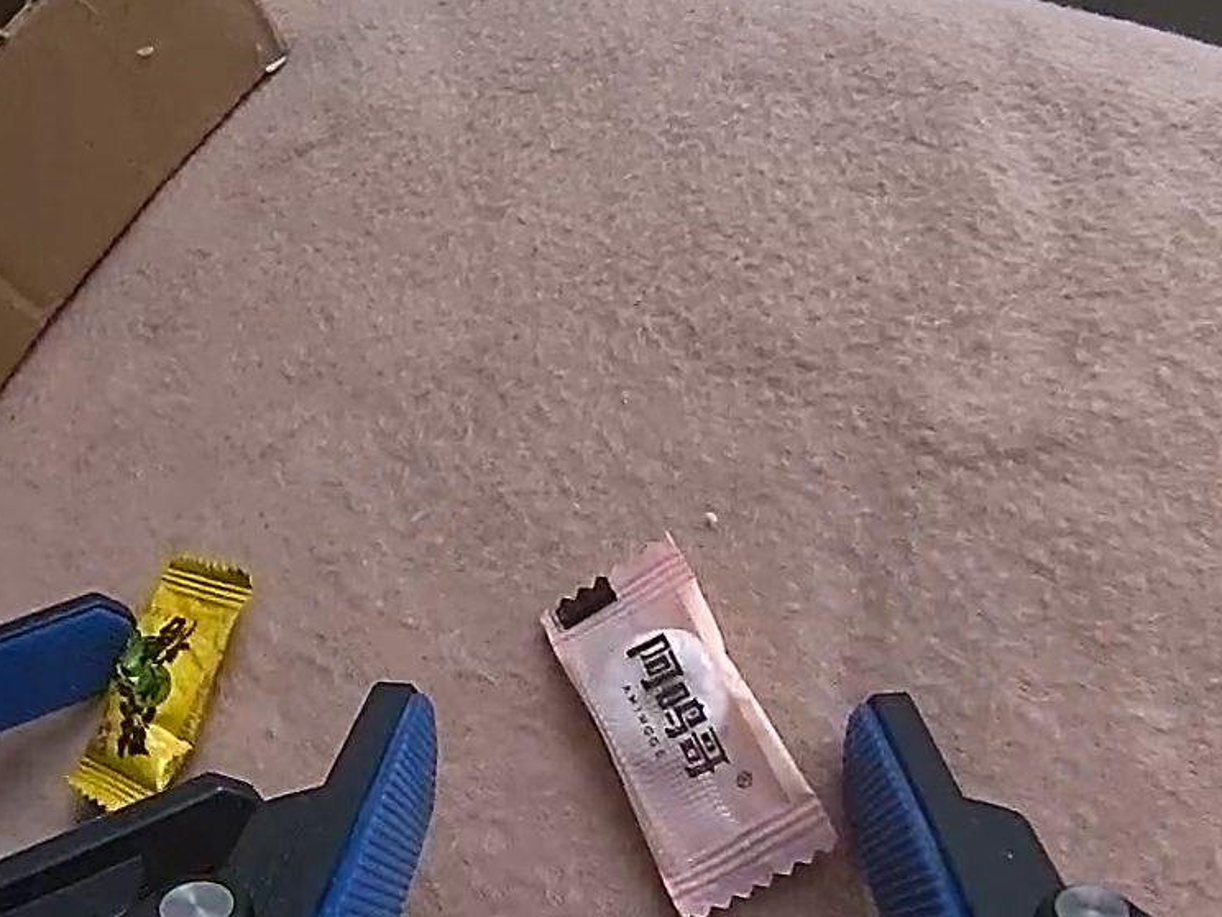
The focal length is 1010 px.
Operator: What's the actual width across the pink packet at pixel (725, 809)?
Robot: Something like 2 centimeters.
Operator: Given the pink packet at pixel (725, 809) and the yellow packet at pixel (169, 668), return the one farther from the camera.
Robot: The yellow packet is farther.
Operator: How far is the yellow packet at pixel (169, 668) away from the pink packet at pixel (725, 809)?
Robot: My estimate is 10 centimeters.
